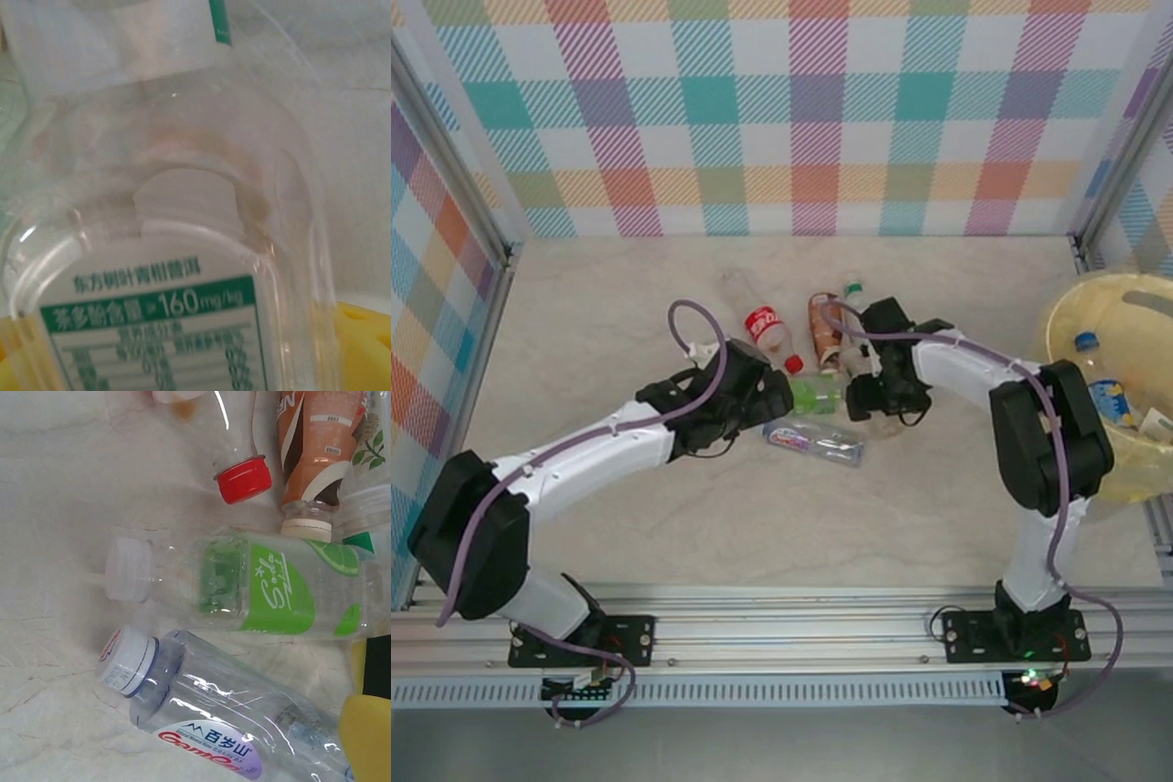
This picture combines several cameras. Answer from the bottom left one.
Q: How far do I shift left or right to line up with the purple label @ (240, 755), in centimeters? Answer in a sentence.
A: The TCP must translate sideways to align with the purple label @ (240, 755), by 4.0 cm right.
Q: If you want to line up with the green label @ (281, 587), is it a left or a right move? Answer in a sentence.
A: Relative to the end effector, the green label @ (281, 587) falls on the right.
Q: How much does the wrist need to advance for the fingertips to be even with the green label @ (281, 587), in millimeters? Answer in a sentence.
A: The fingertips would draw even with the green label @ (281, 587) after a forward move of 94 mm.
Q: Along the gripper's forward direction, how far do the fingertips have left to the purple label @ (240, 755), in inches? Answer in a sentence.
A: For the fingertips to be even with the purple label @ (240, 755), the arm must advance 1.9 in.
